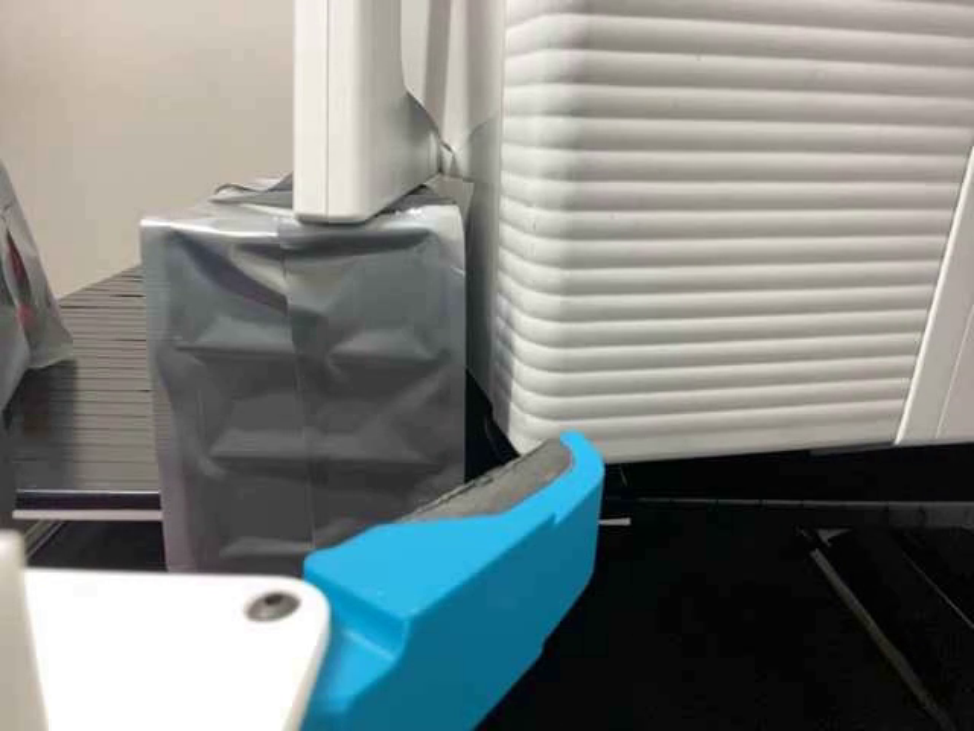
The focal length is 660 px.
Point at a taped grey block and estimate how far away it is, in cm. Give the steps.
Location: (306, 379)
Endpoints: (154, 386), (464, 374)
Size in the image = √((464 - 154)² + (386 - 374)²) = 310 px
Real size ≈ 9.1 cm
Depth = focal length · real size / size in the image = 660 · 9.1 / 310 = 19.4 cm
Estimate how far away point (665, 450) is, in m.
0.208
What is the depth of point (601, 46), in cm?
16.4
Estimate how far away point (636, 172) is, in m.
0.176
